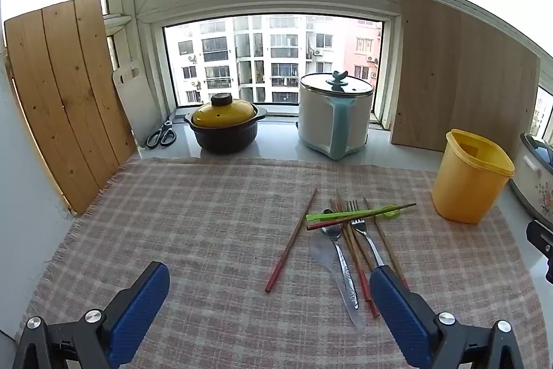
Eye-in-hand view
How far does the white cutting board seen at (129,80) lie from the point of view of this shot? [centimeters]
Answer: I'd say 51.5 centimeters.
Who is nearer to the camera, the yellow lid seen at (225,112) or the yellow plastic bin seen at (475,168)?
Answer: The yellow plastic bin, by the look of it.
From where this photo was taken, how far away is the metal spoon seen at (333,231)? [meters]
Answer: The metal spoon seen at (333,231) sits about 0.362 meters away.
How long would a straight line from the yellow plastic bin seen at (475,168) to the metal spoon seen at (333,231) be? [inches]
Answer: approx 10.2 inches
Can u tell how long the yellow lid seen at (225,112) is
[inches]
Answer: I'd put the yellow lid seen at (225,112) at 5.4 inches.
